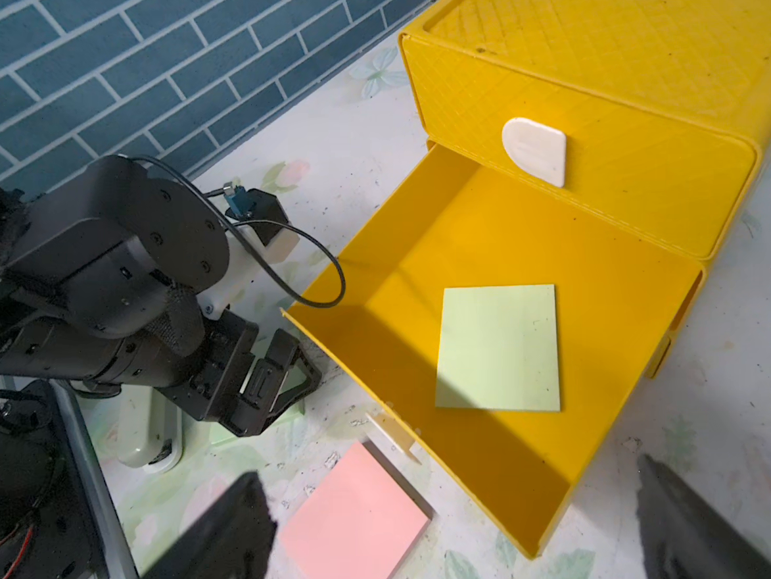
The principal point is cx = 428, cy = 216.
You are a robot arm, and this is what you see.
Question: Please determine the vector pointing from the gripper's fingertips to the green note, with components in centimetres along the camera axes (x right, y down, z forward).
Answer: (3.8, 1.0, 20.1)

